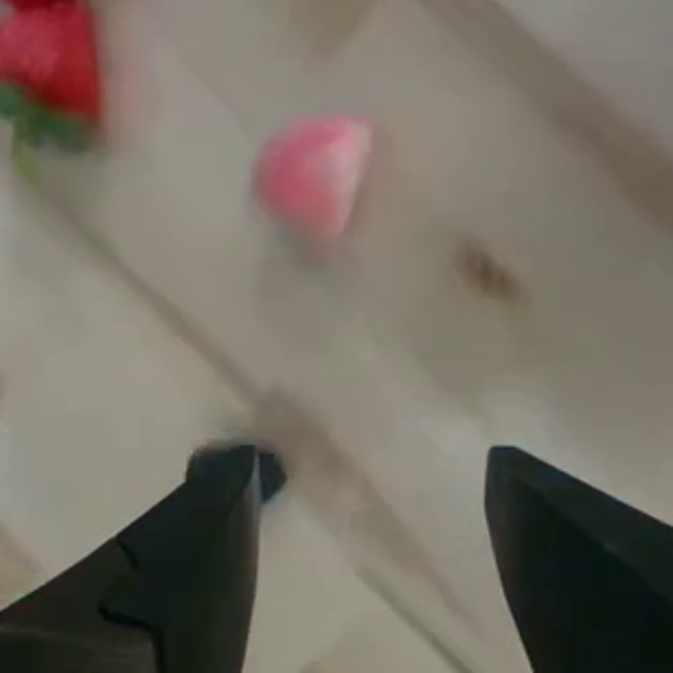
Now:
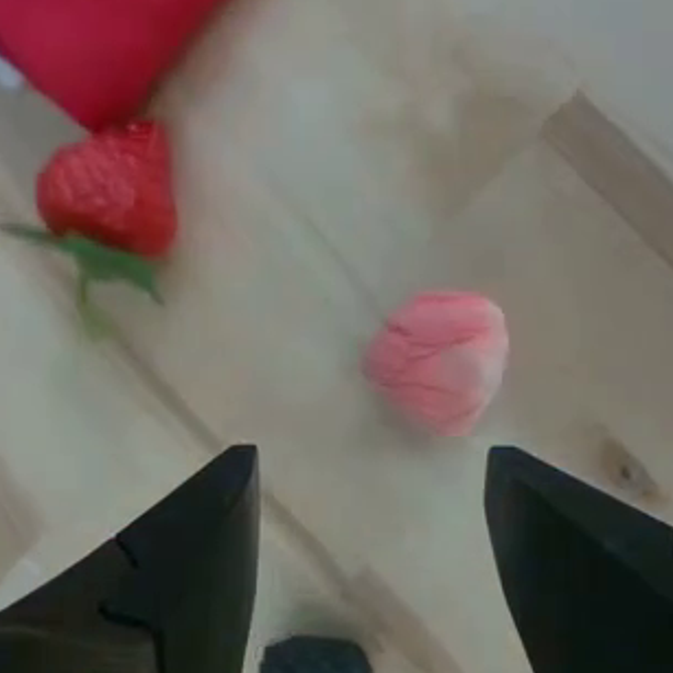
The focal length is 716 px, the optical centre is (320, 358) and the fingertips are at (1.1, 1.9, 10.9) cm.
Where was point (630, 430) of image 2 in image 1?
[491, 231]
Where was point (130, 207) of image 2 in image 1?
[55, 68]
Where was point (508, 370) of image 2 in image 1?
[381, 182]
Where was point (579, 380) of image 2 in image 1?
[443, 188]
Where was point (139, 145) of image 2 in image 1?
[63, 19]
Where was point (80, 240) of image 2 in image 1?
[7, 92]
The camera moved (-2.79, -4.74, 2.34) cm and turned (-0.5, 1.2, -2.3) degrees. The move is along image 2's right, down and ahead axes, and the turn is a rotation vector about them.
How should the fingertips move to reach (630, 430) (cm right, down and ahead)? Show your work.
Same point in image 1: (491, 231)
Lens distortion: small
With the camera's turn undone = (491, 231) rotated by (0.5, -1.2, 2.3) degrees = (481, 232)
Shift in y = 232 − 430 = -198 px
Pixels from centre = 232 − 358 = -126 px
Depth = (focal length × move down − pixels from centre × move ahead) ÷ shift = (716 × (-4.74) − (-126) × 2.34) ÷ (-198) = (-3393.84 − (-294.84)) ÷ (-198) = -3099 ÷ (-198) = 15.7 cm
Right of the camera = (x − centre x) × depth ÷ focal length = (630 − 320) × 15.7 ÷ 716 = 6.8 cm
Down from the camera = (y − centre y) × depth ÷ focal length = (430 − 358) × 15.7 ÷ 716 = 1.6 cm
Offset = (right, down, depth) − fingertips = (6.8, 1.6, 15.7) − (1.1, 1.9, 10.9) = (5.7, -0.3, 4.8) cm
Between the fingers? no
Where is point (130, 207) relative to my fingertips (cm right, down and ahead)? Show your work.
Same point in image 1: (55, 68)
Lens distortion: small
With the camera's turn undone = (55, 68) rotated by (0.5, -1.2, 2.3) degrees = (49, 48)
Shift in y = 48 − 207 = -159 px
Pixels from centre = 48 − 358 = -310 px
Depth = (focal length × move down − pixels from centre × move ahead) ÷ shift = (716 × (-4.74) − (-310) × 2.34) ÷ (-159) = (-3393.84 − (-725.4)) ÷ (-159) = -2668.44 ÷ (-159) = 16.8 cm
Right of the camera = (x − centre x) × depth ÷ focal length = (130 − 320) × 16.8 ÷ 716 = -4.5 cm
Down from the camera = (y − centre y) × depth ÷ focal length = (207 − 358) × 16.8 ÷ 716 = -3.5 cm
Offset = (right, down, depth) − fingertips = (-4.5, -3.5, 16.8) − (1.1, 1.9, 10.9) = (-5.6, -5.4, 5.9) cm
Between the fingers? no
